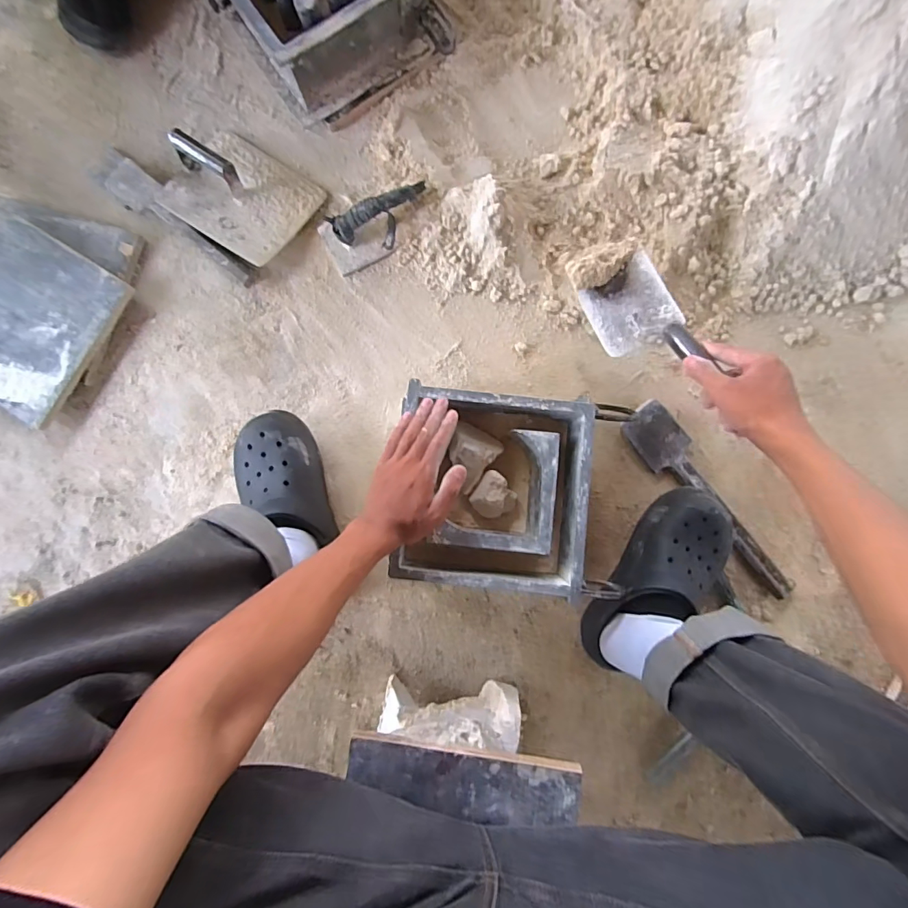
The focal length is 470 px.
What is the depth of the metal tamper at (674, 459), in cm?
69.0
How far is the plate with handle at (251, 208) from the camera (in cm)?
71.3
